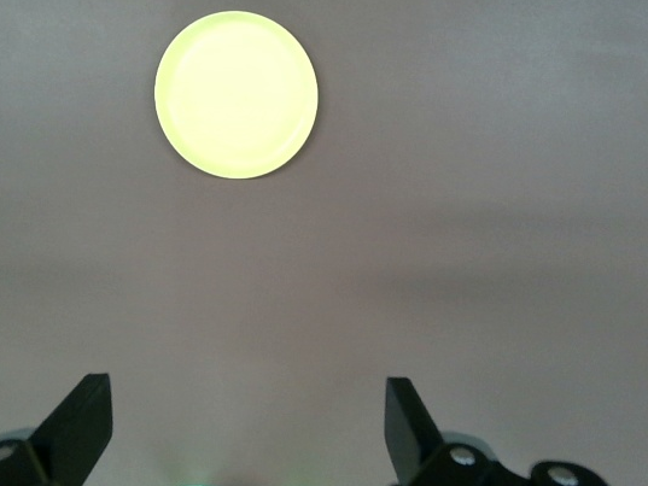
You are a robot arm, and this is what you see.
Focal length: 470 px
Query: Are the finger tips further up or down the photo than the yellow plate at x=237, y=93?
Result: down
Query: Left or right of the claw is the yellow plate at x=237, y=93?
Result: left
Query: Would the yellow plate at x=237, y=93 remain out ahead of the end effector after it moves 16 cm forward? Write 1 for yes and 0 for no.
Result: 1
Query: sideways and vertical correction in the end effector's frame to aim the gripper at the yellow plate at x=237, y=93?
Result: 4.0 cm to the left, 16.1 cm up
